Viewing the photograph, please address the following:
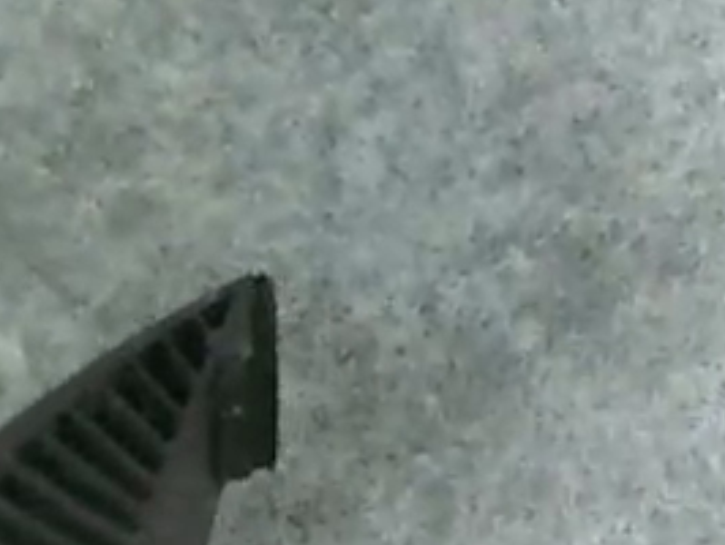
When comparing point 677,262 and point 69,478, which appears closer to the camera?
point 69,478

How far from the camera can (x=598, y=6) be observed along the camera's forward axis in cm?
15.2

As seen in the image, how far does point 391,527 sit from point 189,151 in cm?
4.9

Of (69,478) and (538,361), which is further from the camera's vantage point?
(538,361)

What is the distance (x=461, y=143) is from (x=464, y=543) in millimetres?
47

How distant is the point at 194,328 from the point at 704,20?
0.267 ft

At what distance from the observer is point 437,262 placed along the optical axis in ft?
0.481

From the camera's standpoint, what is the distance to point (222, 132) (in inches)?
5.46

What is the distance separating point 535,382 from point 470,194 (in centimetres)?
2.4

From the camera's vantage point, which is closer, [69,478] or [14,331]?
[69,478]

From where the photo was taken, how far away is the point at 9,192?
13.2 centimetres

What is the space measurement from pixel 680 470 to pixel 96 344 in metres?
0.073

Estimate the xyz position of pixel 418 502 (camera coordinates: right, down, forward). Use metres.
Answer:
(0.006, 0.026, 0.146)

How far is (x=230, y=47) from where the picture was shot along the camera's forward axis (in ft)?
0.455

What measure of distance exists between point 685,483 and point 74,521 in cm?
8.7

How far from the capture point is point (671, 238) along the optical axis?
15.6 centimetres

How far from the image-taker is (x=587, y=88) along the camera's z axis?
0.152 m

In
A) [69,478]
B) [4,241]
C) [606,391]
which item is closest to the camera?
[69,478]

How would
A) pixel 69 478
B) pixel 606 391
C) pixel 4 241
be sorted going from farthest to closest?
1. pixel 606 391
2. pixel 4 241
3. pixel 69 478

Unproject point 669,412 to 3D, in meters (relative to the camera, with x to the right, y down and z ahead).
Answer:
(0.038, 0.017, 0.156)

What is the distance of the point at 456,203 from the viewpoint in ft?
0.483

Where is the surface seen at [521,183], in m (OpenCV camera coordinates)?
(0.019, -0.011, 0.150)

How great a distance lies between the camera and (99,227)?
0.443 feet
